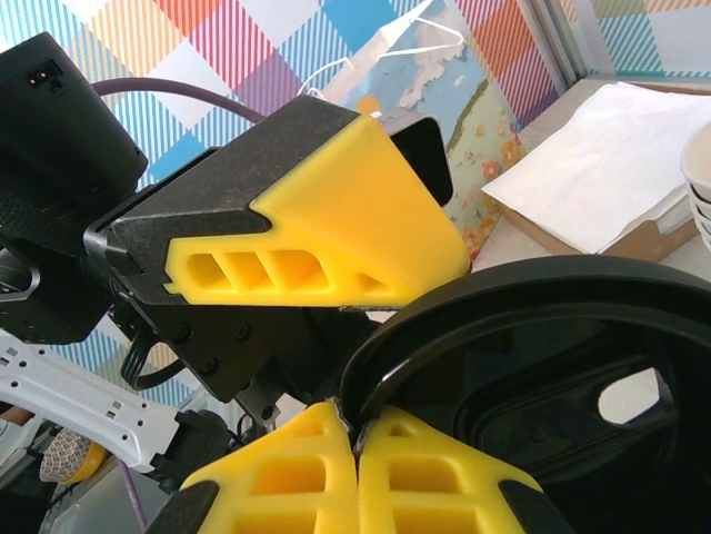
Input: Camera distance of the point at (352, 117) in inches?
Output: The point at (352, 117) sits about 3.7 inches away.
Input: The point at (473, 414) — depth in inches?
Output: It's 3.8 inches away.
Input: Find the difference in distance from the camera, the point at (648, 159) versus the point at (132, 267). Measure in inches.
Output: My estimate is 12.4 inches.
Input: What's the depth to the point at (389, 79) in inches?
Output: Approximately 18.8 inches.
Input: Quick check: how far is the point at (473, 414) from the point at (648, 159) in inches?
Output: That's roughly 17.3 inches.
